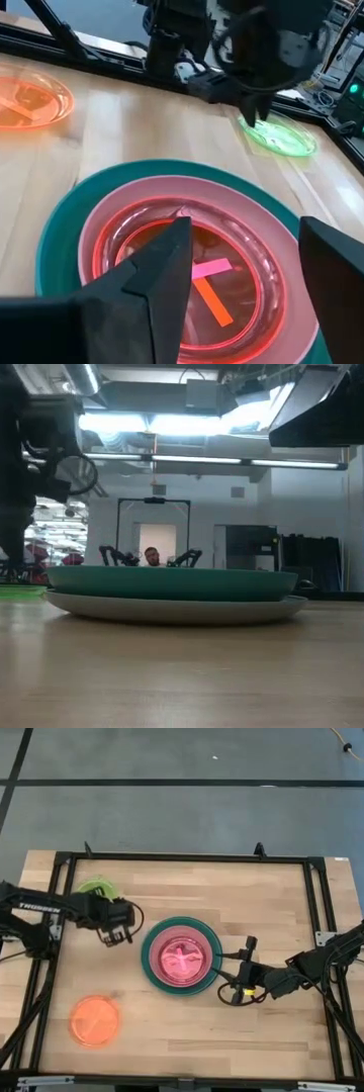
The gap between the jaw tips and the pink plate at (278,238) is about 8.4 inches.
